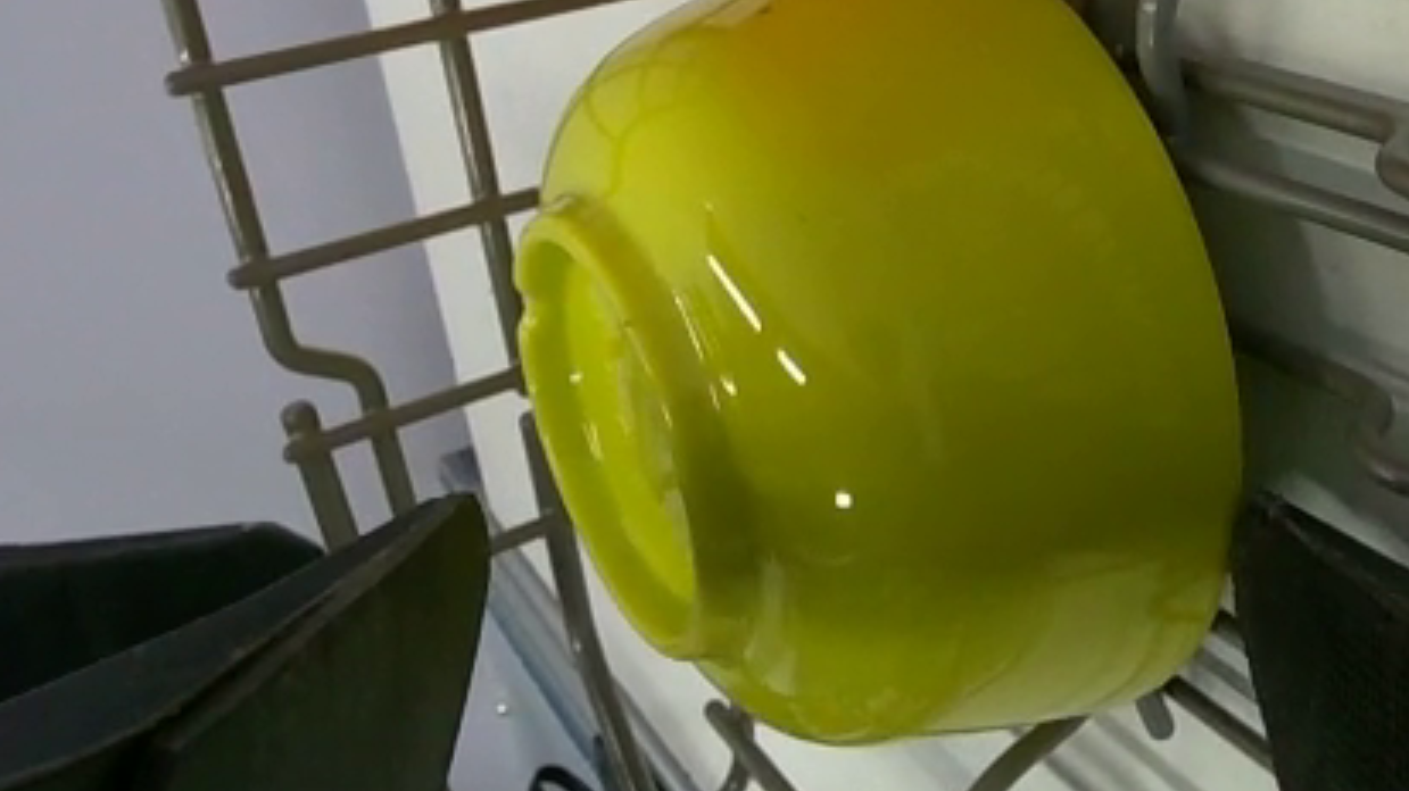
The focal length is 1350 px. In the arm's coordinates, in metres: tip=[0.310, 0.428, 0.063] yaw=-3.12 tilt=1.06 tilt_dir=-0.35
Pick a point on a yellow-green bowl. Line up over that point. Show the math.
Yellow-green bowl: at (878, 346)
Where the gripper would land: (850, 486)
Offset right in the picture ~ 0.010 m
Offset up in the picture ~ 0.024 m
Picture right, in the arm's axes = (cos(yaw), sin(yaw)) = (cos(-3.12), sin(-3.12)) = (-1.000, -0.022)
Picture up, in the arm's axes = (-sin(yaw), cos(yaw)) = (0.022, -1.000)
Move = offset right * picture right + offset up * picture up = 0.010 * (-1.000, -0.022) + 0.024 * (0.022, -1.000) = (-0.009, -0.024) m
New position = tip + move = (0.310, 0.428) + (-0.009, -0.024) = (0.301, 0.404) m
Length of the move = sqrt((-0.009)**2 + (-0.024)**2) = 0.026 m
Lined up already (within 0.02 m)? 0.026 >= 0.02, so no
